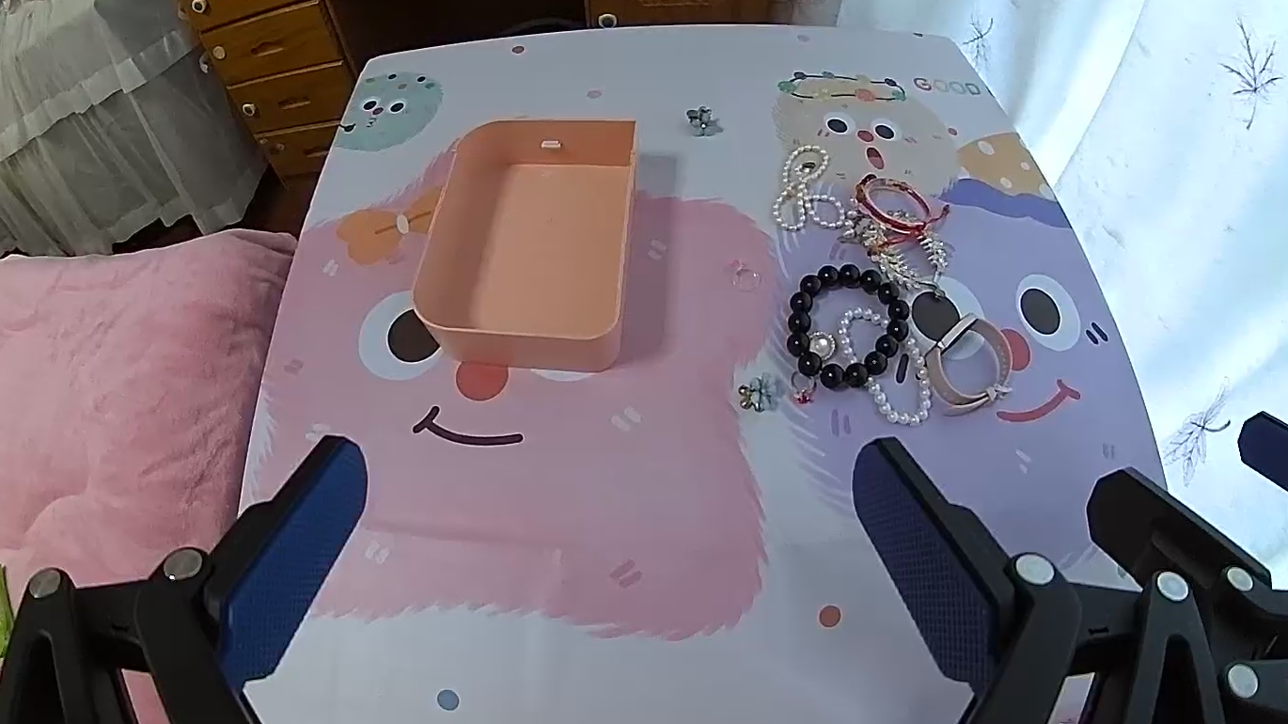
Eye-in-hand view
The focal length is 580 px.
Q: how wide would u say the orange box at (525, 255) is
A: Probably around 13.6 centimeters.
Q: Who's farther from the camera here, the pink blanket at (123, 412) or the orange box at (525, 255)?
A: The pink blanket is the more distant one.
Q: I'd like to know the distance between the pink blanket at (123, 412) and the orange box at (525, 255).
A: Somewhere around 53.5 centimeters.
